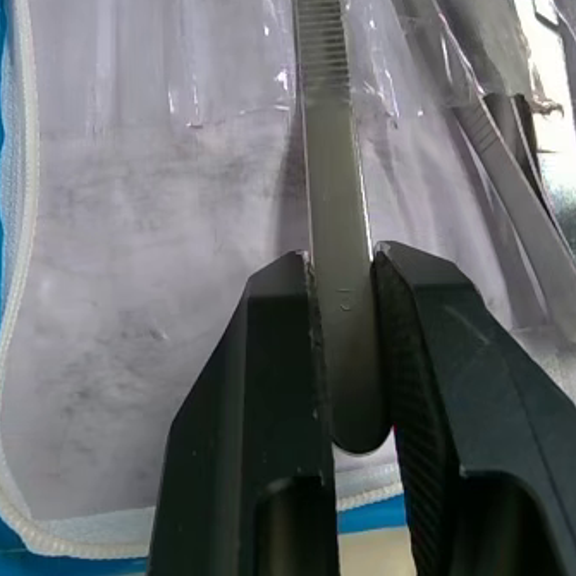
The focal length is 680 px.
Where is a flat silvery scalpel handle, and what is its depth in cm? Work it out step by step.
Location: (324, 98)
Edges: (304, 170), (360, 164)
Size in the image = √((360 − 304)² + (170 − 164)²) = 56 px
Physical size ≈ 1.0 cm
Depth = focal length × physical size / size in the image = 680 × 1.0 / 56 = 12.1 cm
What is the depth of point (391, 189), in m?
0.132
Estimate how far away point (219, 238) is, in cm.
13.0
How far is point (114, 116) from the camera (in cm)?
14.0
